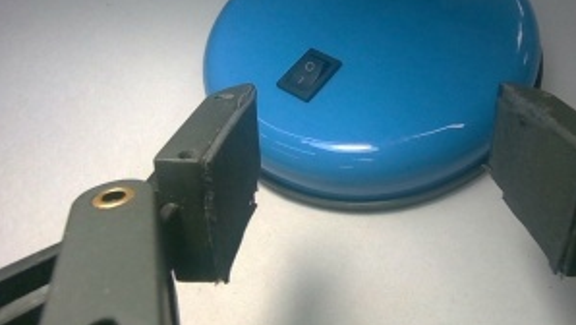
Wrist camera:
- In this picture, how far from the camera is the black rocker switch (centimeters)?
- roughly 15.7 cm
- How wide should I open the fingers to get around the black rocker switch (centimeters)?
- roughly 2.0 cm
